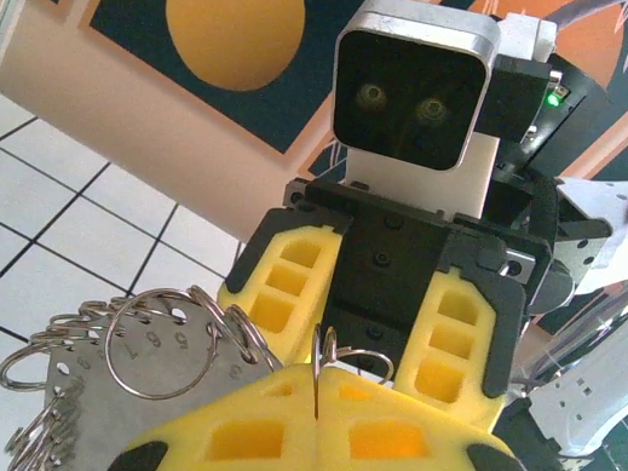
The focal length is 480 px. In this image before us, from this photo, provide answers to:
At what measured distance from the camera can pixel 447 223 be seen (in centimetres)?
16.4

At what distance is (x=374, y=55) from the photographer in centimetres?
13.4

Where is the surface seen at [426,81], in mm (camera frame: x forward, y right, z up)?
(134, 32, 44)

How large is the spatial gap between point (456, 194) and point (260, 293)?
0.268 feet

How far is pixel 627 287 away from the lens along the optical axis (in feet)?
2.365

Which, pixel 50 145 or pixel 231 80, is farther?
pixel 231 80

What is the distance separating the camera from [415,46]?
5.04 inches

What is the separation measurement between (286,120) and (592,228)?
473 mm

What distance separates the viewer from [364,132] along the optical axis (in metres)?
0.154

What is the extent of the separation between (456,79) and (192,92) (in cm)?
58.0

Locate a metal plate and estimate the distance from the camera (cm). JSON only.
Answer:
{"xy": [91, 366], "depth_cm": 11.7}

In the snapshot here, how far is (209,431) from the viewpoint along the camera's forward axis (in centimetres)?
6.9

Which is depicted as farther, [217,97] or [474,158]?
[217,97]

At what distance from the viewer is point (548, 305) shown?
26.7 centimetres

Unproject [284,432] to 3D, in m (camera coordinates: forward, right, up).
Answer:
(0.069, -0.004, -0.028)

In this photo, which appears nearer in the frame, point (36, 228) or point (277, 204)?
point (36, 228)

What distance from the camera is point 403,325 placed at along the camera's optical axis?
0.178 meters

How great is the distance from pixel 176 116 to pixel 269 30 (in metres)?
0.178
